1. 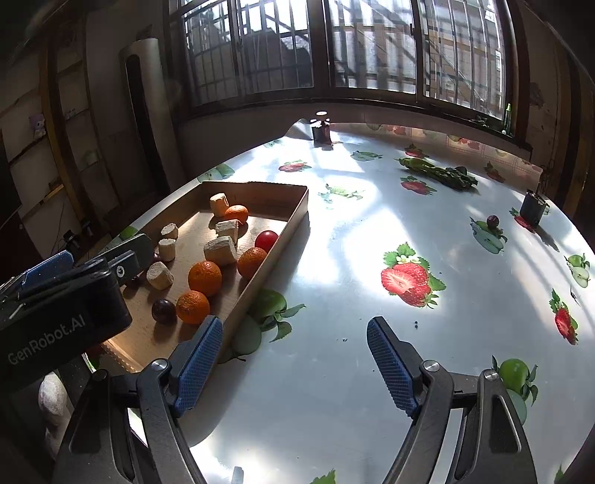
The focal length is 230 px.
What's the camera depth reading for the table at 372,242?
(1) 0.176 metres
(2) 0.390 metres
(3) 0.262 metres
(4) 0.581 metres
3

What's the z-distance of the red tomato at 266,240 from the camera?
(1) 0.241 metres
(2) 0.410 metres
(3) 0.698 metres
1

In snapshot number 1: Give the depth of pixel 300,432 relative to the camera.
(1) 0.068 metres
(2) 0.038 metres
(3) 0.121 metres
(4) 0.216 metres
3

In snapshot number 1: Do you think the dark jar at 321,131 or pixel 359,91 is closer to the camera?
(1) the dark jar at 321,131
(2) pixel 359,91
1

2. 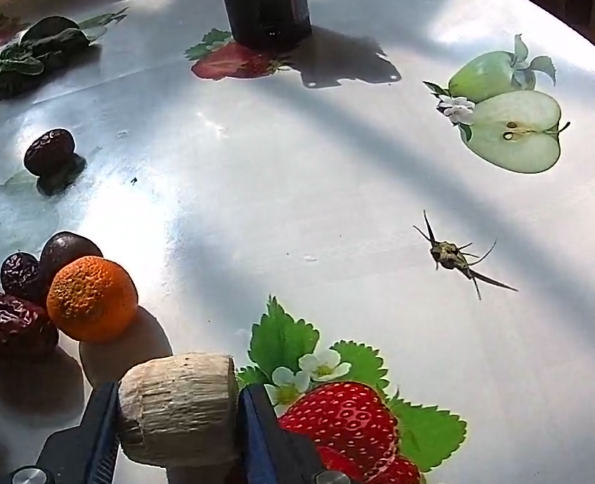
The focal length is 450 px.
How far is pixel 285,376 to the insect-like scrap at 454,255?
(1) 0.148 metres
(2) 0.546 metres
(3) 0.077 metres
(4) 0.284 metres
3

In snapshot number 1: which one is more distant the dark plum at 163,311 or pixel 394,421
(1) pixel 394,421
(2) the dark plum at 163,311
2

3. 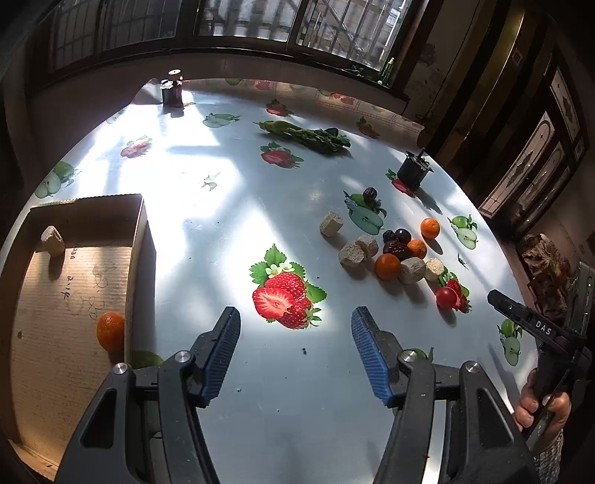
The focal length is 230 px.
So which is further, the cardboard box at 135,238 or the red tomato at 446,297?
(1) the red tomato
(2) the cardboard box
1

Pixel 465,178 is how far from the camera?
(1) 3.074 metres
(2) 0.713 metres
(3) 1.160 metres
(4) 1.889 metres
3

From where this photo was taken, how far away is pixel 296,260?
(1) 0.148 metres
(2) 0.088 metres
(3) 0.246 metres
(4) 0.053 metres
3

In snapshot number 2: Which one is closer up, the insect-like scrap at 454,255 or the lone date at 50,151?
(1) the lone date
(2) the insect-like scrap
2

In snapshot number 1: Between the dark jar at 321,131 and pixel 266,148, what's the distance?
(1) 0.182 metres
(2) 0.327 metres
1

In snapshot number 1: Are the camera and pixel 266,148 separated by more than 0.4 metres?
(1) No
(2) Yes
2

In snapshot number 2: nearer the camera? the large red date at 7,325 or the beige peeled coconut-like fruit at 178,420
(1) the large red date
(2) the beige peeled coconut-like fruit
2

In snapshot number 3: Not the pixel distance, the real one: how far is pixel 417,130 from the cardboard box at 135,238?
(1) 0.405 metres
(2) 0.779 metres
2

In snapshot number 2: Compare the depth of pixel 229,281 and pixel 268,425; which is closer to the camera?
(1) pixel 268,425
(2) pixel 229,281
1

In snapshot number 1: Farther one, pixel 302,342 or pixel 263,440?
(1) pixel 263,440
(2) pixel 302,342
2

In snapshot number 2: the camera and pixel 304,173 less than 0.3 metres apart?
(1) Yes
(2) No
1

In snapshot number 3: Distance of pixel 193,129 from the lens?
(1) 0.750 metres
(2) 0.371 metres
2

